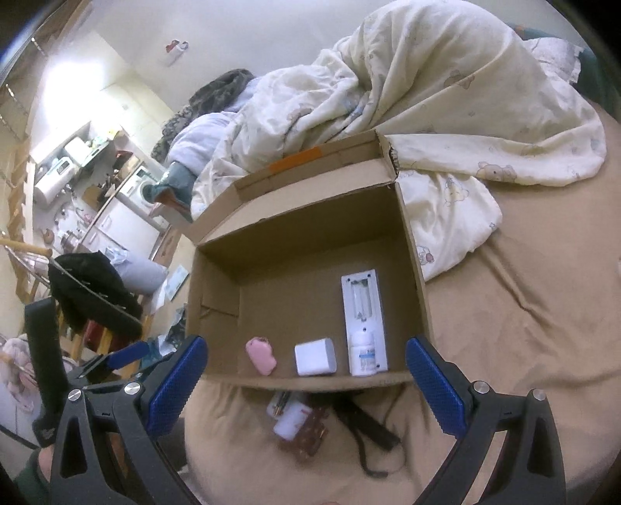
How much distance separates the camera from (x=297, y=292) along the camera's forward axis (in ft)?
1.136

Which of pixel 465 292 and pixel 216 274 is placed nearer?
pixel 465 292

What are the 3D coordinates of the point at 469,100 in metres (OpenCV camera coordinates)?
(0.266, -0.280, 0.251)

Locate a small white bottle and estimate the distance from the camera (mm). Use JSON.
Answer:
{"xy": [363, 352], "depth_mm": 233}

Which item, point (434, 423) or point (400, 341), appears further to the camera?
point (400, 341)

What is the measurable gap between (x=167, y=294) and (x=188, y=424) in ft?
5.158

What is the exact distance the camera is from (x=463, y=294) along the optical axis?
0.242 metres

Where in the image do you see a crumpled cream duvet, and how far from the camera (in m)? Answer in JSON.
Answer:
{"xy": [446, 97], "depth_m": 0.268}

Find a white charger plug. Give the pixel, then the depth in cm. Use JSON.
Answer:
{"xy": [314, 356], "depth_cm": 27.5}

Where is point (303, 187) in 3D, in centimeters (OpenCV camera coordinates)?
(-0.8, -12.2, 34.1)

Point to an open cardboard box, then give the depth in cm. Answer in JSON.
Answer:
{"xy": [411, 249], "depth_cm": 19.3}

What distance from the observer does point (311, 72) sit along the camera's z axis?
43.3cm

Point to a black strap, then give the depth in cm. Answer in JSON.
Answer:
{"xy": [369, 427], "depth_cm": 21.4}

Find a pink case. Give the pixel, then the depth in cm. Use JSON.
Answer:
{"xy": [261, 356], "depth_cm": 31.2}

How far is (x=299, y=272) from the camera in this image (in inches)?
14.02

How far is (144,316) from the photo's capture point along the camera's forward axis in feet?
4.356

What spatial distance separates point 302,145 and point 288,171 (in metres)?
0.061

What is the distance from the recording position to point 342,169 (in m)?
0.361

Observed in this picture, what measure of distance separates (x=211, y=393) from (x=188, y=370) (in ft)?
1.079

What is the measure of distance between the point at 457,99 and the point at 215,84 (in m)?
0.919

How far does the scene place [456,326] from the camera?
0.228 metres

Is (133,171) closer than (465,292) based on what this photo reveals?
No

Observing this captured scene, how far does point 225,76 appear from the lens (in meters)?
0.729
